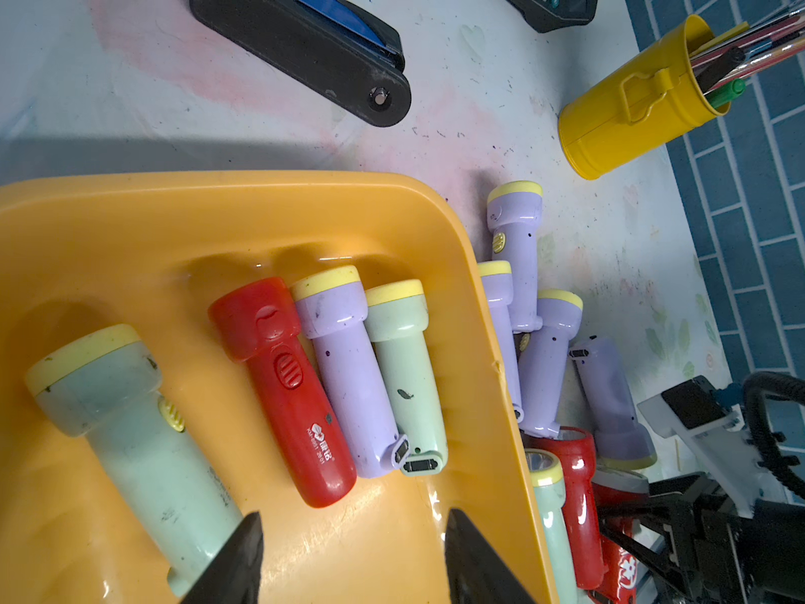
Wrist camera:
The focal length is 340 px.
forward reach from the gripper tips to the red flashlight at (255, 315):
96 millimetres
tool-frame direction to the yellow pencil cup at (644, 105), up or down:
up
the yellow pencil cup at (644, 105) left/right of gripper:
right
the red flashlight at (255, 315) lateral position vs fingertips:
left 51 millimetres
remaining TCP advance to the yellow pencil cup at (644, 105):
320 millimetres
